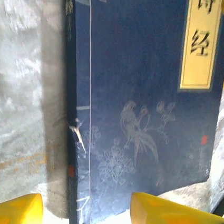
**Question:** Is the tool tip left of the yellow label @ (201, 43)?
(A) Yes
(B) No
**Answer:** A

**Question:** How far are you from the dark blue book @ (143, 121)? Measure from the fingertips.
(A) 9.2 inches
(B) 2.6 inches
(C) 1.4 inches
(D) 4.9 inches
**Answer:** B

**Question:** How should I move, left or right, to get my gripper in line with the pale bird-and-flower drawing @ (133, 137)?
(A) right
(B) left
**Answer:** A

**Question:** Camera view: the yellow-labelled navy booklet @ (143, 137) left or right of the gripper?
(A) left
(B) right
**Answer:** B

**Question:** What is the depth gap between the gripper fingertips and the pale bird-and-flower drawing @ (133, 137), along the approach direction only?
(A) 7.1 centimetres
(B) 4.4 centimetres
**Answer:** B

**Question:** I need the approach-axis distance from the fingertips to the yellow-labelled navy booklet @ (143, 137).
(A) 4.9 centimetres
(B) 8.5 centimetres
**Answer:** A

